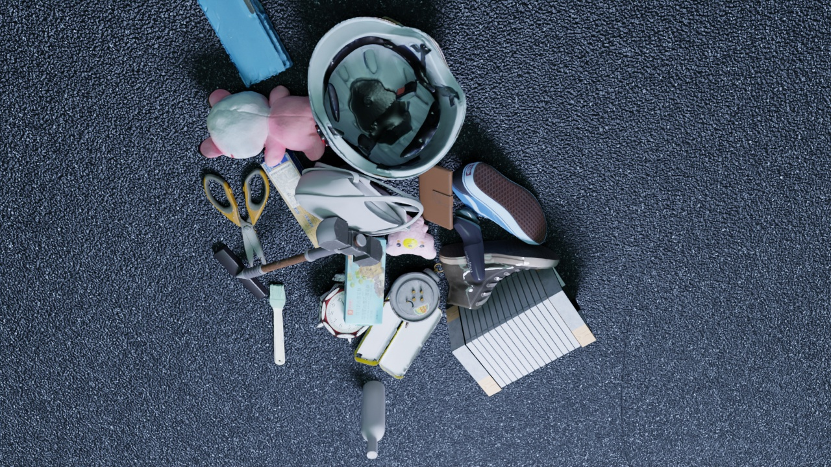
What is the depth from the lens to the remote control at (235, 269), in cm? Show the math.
Edges: (215, 246), (263, 297)
Real size across the view ≈ 14.5 cm
Apparent size = sqrt((263 - 215)^2 + (297 - 246)^2) = 70 px
Focal length ≈ 600 px
Depth = focal length * real size / apparent size = 600 * 14.5 / 70 = 124.3 cm
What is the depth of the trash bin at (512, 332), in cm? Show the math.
Edges: (455, 357), (568, 297)
Real size across the view ≈ 26.4 cm
Apparent size = sqrt((568 - 455)^2 + (357 - 297)^2) = 128 px
Depth = focal length * real size / apparent size = 600 * 26.4 / 128 = 123.8 cm
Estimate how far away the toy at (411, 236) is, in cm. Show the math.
Edges: (386, 250), (436, 250)
Real size across the view ≈ 9.9 cm
Apparent size = 436 - 386 = 50 px
Depth = focal length * real size / apparent size = 600 * 9.9 / 50 = 118.8 cm
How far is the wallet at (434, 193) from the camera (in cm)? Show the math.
Edges: (436, 165), (436, 224)
Real size across the view ≈ 11.2 cm
Apparent size = 224 - 165 = 59 px
Depth = focal length * real size / apparent size = 600 * 11.2 / 59 = 113.9 cm
